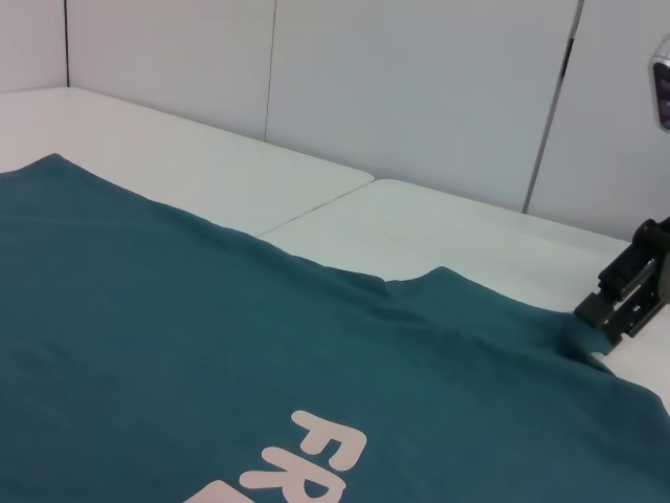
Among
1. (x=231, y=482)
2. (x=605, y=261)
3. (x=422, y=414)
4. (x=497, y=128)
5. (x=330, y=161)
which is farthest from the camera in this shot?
(x=330, y=161)

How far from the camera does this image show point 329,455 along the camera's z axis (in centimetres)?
34.8

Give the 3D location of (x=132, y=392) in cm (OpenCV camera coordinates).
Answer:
(-11.4, 8.0, 37.5)

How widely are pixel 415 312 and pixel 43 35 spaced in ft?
2.703

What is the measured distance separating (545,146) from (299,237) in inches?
13.13

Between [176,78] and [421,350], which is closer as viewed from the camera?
[421,350]

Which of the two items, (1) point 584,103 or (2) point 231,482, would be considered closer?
(2) point 231,482

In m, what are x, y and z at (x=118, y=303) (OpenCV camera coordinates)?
(-0.151, 0.034, 0.463)

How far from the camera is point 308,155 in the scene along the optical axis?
0.904 meters

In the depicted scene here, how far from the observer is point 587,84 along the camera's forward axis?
71.8cm

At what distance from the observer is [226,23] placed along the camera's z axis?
90.7 centimetres

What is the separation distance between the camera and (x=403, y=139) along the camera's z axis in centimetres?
83.9

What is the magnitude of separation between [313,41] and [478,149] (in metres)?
0.264

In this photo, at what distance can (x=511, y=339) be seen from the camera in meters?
0.480

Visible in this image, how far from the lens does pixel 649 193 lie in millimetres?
726

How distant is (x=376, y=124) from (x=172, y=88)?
34.3cm

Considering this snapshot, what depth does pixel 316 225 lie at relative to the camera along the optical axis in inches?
26.11

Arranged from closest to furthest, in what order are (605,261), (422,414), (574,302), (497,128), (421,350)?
(422,414) → (421,350) → (574,302) → (605,261) → (497,128)

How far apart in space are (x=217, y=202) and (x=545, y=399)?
404mm

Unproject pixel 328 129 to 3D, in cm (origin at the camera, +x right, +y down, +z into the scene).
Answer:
(0.0, -17.6, 88.5)

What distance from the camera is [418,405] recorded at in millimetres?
397

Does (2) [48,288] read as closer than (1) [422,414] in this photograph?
No

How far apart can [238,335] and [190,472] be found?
0.130 meters
